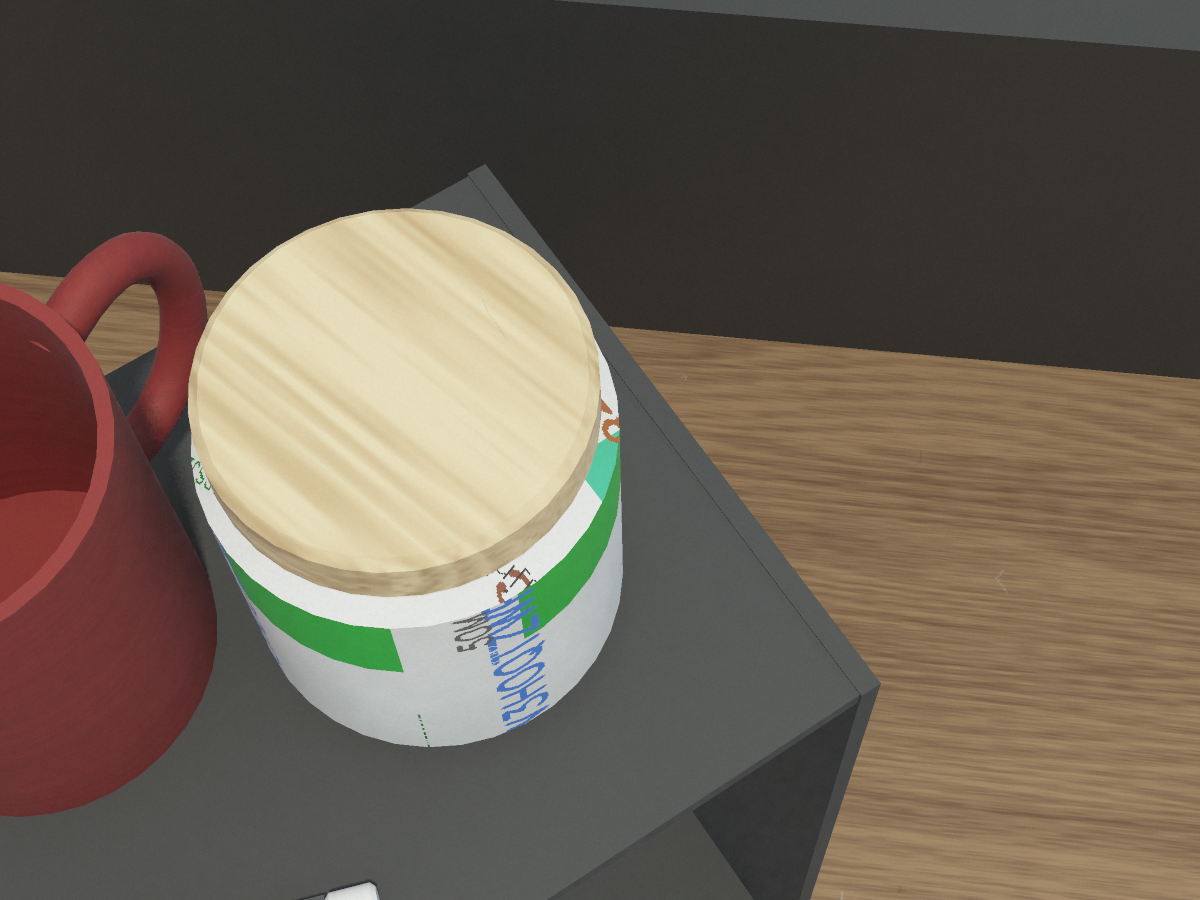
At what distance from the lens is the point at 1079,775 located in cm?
66.9

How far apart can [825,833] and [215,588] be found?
186mm

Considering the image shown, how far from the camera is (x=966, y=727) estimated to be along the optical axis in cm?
67.7

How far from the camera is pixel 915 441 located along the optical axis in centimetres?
72.7

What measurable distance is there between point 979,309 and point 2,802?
42.3 centimetres

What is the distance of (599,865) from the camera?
0.403 metres

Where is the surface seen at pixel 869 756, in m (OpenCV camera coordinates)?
(0.093, 0.106, 0.673)

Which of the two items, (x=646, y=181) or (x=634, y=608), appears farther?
(x=646, y=181)

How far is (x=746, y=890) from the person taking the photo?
2.128 feet

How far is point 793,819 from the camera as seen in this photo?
535 millimetres

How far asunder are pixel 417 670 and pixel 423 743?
4.4 centimetres

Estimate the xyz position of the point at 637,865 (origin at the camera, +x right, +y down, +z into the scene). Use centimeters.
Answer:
(1.3, 13.9, 65.3)

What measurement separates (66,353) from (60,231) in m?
0.394

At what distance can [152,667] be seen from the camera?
0.387 metres

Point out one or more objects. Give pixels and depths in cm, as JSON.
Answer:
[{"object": "jar", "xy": [413, 472], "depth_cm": 33.8}]

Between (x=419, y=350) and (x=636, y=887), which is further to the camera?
(x=636, y=887)

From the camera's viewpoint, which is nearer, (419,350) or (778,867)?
(419,350)

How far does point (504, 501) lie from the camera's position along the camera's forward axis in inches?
13.19
